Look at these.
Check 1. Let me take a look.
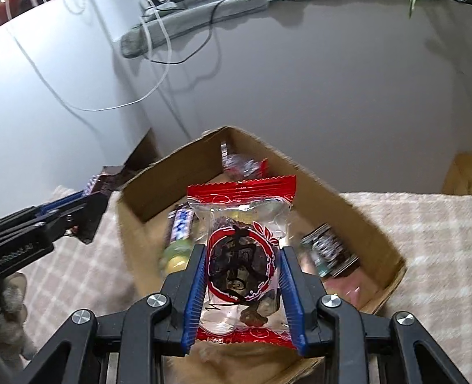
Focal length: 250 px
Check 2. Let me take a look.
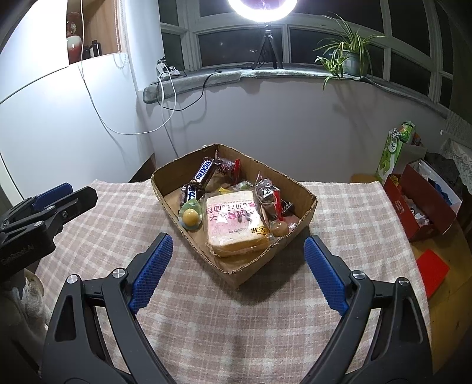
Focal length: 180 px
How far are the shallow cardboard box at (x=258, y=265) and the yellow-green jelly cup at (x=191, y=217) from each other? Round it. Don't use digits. fourteen centimetres
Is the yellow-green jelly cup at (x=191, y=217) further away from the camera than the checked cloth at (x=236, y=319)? yes
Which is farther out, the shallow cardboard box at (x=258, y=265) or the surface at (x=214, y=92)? the surface at (x=214, y=92)
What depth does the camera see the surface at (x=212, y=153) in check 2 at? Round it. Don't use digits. forty centimetres
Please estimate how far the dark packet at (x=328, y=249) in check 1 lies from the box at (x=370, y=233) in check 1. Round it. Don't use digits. four centimetres
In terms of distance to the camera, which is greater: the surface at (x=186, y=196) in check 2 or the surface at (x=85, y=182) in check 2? the surface at (x=85, y=182) in check 2
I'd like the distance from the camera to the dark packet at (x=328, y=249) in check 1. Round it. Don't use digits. twenty-one centimetres
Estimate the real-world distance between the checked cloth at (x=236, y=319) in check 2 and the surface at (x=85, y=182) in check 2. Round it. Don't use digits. fifty-eight centimetres
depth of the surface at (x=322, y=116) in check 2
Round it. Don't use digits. sixty-one centimetres
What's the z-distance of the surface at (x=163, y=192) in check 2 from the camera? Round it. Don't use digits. thirty-six centimetres
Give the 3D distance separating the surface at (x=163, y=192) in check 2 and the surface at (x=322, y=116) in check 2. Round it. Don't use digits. sixty-one centimetres
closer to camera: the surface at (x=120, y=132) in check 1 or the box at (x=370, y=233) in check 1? the box at (x=370, y=233) in check 1
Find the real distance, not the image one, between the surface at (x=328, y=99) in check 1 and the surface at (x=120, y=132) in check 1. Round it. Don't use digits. fifty-eight centimetres
